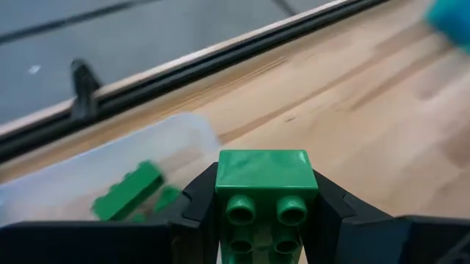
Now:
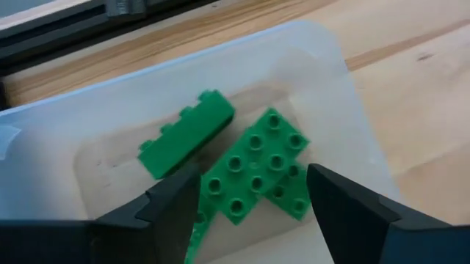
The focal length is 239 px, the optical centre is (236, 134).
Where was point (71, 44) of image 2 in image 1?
[44, 140]
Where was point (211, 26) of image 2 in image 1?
[146, 117]
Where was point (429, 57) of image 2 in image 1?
[293, 119]
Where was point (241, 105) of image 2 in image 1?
[170, 166]
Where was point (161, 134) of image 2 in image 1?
[109, 191]
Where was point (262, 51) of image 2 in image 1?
[182, 129]
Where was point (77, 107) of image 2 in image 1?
[49, 179]
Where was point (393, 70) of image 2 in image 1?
[272, 129]
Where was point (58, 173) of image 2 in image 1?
hidden
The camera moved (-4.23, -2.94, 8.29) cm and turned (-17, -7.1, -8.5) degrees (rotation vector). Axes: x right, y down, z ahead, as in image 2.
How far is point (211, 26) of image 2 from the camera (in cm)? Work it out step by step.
Same point in image 1: (146, 117)
Lens distortion: small
With the camera's turn undone = (146, 117) rotated by (17, 7.1, 8.5) degrees = (182, 32)
Parallax in x = 182 − 211 = -29 px
Pixels from centre = 182 − 236 = -54 px
Depth = (focal length × move right − pixels from centre × move ahead) / parallax = (239 × (-4.23) − (-54) × 8.29) / (-29) = (-1010.97 − (-447.66)) / (-29) = -563.31 / (-29) = 19.4 cm
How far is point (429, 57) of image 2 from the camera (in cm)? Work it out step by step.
Same point in image 1: (293, 119)
Lens distortion: small
With the camera's turn undone = (293, 119) rotated by (17, 7.1, 8.5) degrees = (338, 54)
Parallax in x = 338 − 429 = -91 px
Pixels from centre = 338 − 236 = 102 px
Depth = (focal length × move right − pixels from centre × move ahead) / parallax = (239 × (-4.23) − 102 × 8.29) / (-91) = (-1010.97 − 845.58) / (-91) = -1856.55 / (-91) = 20.4 cm
